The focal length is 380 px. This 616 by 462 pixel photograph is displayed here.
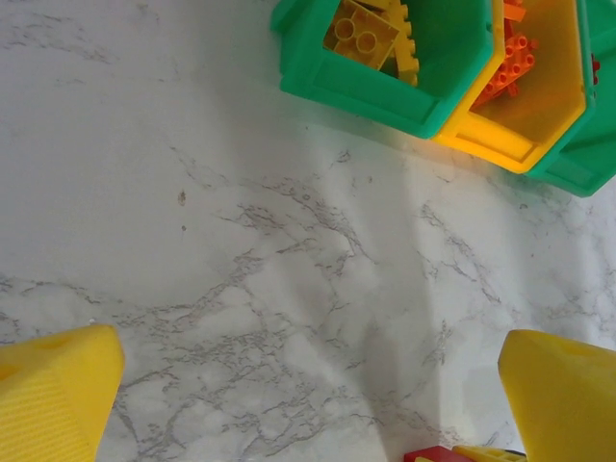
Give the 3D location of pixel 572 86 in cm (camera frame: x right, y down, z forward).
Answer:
(21.2, -11.5, 29.8)

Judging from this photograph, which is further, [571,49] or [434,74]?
[571,49]

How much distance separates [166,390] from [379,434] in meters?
0.147

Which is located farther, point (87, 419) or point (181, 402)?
point (181, 402)

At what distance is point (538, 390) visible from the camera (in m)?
0.080

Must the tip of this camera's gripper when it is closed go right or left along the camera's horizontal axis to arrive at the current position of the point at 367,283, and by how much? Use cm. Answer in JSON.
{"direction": "right", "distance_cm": 4.1}

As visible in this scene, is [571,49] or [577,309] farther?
[577,309]

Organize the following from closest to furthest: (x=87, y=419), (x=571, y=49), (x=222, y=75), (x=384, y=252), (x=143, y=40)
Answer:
(x=87, y=419) < (x=143, y=40) < (x=222, y=75) < (x=384, y=252) < (x=571, y=49)

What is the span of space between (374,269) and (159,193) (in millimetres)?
151

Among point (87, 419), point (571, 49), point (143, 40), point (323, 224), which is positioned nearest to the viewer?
point (87, 419)

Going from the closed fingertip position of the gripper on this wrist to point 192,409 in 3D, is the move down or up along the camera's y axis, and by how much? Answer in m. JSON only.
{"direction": "down", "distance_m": 0.063}

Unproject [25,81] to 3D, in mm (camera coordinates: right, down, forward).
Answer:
(-129, -68, 171)

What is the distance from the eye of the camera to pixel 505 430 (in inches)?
12.66

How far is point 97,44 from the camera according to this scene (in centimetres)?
18.9

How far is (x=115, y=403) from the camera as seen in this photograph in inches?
6.88

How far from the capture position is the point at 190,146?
208mm

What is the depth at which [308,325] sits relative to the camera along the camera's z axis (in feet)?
0.765

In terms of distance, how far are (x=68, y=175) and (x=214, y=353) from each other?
4.48 inches

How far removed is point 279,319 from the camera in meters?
0.224

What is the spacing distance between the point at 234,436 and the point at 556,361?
0.177 m

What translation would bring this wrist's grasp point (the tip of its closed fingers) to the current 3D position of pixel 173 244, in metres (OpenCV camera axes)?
(-0.071, -0.022, 0.102)

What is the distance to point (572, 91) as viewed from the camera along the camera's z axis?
0.976 feet

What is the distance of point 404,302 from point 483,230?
119 millimetres

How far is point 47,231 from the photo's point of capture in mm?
169

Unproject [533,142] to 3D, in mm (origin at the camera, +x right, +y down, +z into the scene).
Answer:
(190, -72, 313)

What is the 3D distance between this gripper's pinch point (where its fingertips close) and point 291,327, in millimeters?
136
